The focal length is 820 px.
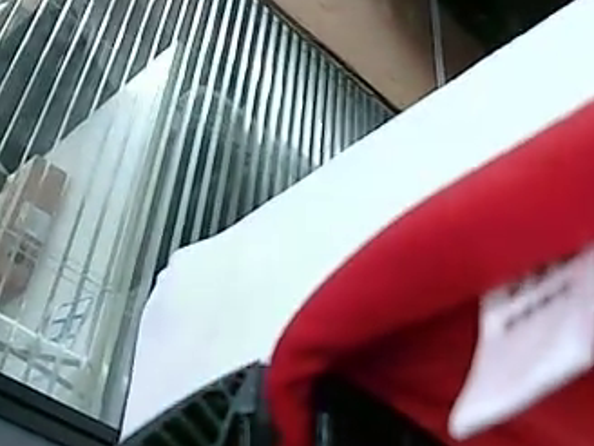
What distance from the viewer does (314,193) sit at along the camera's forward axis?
0.708 m

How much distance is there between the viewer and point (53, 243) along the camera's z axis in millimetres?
982

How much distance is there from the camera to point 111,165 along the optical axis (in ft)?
3.694

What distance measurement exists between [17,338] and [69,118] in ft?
1.173

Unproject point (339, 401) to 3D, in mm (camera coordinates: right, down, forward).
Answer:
(6, 26, 118)

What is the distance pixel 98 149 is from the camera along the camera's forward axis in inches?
44.39

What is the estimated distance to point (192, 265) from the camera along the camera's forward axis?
2.637 feet

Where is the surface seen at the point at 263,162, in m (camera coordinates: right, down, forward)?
(-0.056, -0.102, 1.384)

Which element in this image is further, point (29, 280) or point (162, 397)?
point (29, 280)

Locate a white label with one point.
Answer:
[533, 330]

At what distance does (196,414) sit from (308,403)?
18mm

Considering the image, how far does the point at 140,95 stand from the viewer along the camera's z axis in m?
1.244

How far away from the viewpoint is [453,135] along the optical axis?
0.603m

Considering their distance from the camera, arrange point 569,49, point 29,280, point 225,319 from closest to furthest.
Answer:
1. point 569,49
2. point 225,319
3. point 29,280

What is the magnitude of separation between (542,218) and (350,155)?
1.960 ft

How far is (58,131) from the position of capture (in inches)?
43.04

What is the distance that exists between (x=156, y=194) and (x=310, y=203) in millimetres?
495

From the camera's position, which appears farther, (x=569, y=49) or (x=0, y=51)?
(x=0, y=51)
